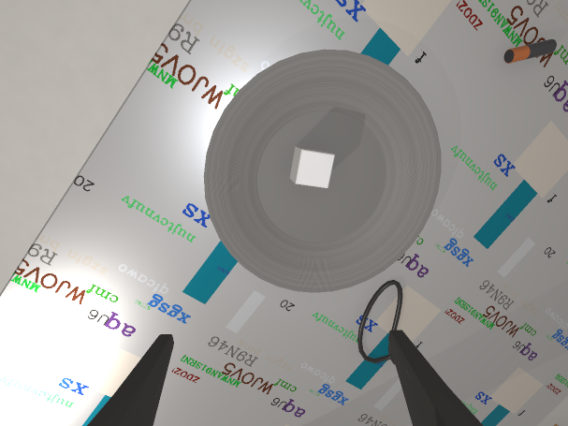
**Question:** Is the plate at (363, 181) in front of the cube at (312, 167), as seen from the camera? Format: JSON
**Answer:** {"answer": false}

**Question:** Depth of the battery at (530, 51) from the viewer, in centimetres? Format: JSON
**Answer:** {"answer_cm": 33.6}

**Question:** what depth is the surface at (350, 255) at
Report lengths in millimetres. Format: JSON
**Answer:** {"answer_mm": 375}

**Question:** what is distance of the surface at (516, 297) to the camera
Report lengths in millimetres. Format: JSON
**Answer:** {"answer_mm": 448}

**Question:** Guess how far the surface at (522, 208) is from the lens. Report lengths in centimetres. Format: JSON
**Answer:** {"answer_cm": 40.8}

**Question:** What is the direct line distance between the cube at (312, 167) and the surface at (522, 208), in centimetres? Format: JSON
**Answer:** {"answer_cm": 29.8}

